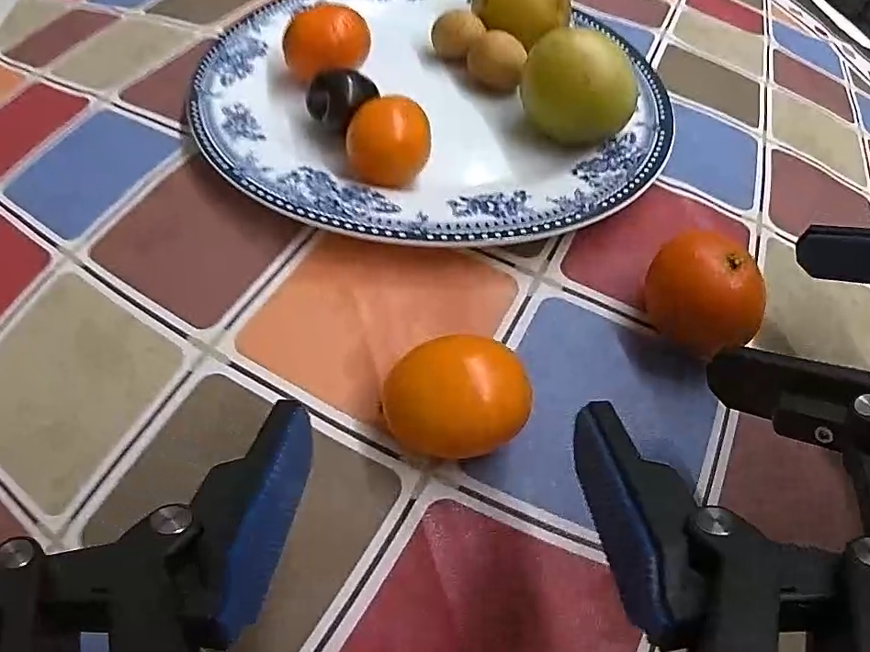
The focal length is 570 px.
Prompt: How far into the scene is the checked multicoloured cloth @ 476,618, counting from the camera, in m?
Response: approx. 0.119m

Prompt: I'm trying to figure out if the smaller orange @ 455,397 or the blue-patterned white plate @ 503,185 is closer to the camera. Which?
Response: the smaller orange

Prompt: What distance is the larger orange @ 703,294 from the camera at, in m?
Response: approx. 0.154m

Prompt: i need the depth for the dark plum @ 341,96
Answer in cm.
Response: approx. 20.6cm

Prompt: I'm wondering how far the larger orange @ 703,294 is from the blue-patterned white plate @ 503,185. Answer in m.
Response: approx. 0.084m

